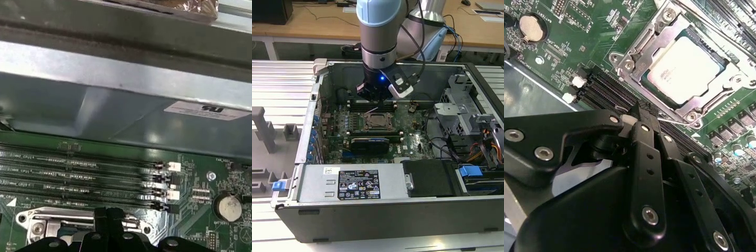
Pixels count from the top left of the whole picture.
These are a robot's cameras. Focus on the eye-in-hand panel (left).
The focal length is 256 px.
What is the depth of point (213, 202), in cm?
20.6
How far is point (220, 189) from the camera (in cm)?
20.9
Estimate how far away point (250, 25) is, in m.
0.27
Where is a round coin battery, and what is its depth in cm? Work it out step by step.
Location: (225, 206)
Opposite edges: (214, 201), (242, 213)
Size in the image = sqrt((242 - 214)^2 + (213 - 201)^2) = 30 px
Actual size ≈ 2.4 cm
Depth = focal length * actual size / size in the image = 256 * 2.4 / 30 = 20.5 cm
